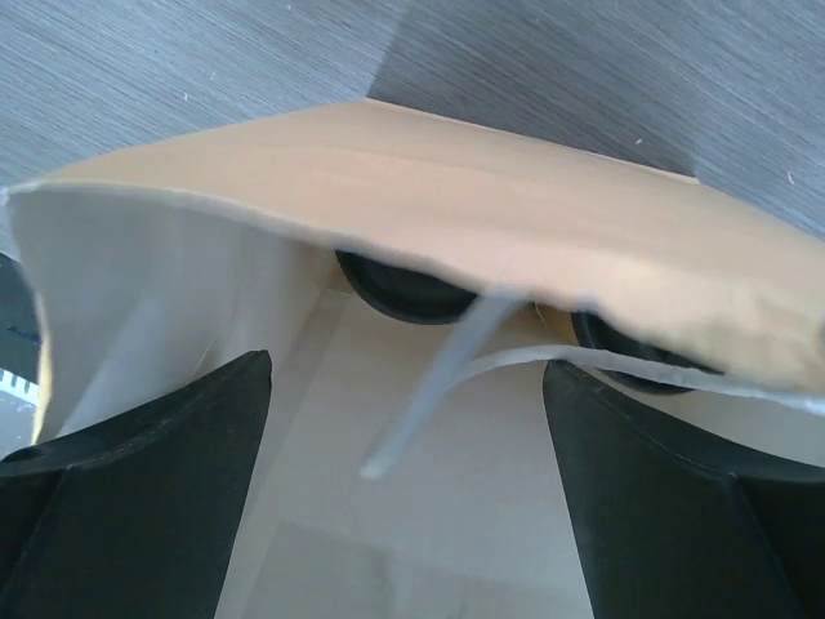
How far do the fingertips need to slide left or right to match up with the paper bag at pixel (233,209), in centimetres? left: 2.2
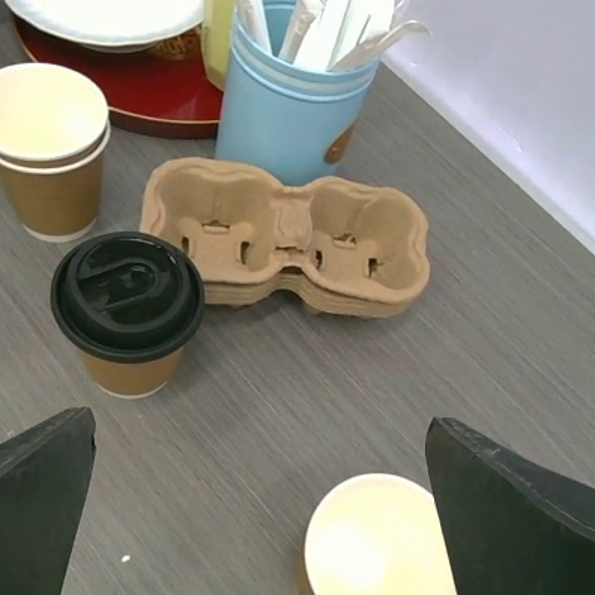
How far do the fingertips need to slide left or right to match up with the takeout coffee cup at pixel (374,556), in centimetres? right: 7.3
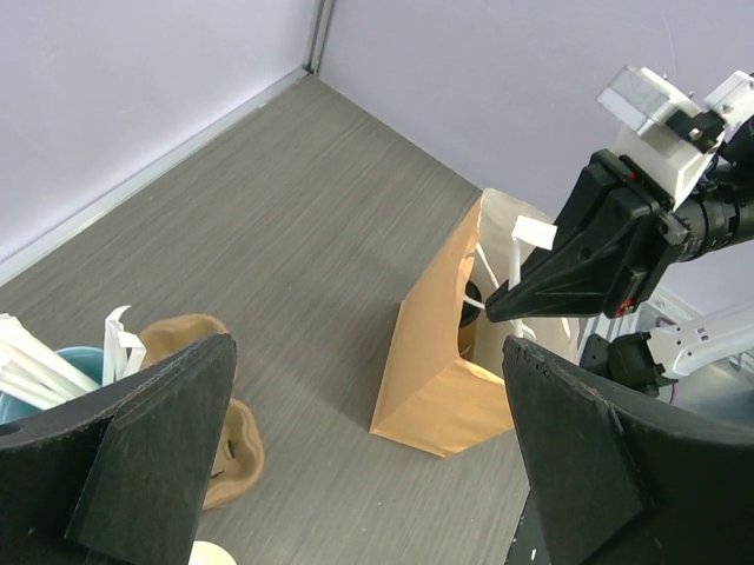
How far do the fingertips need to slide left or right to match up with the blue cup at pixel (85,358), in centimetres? left: 26.3
